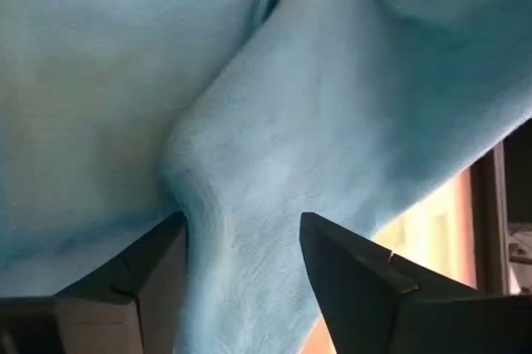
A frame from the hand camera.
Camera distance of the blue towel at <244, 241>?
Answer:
around 13.0 cm
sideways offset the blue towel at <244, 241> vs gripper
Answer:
left 0.2 cm
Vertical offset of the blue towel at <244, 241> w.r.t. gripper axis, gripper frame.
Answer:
down 1.7 cm
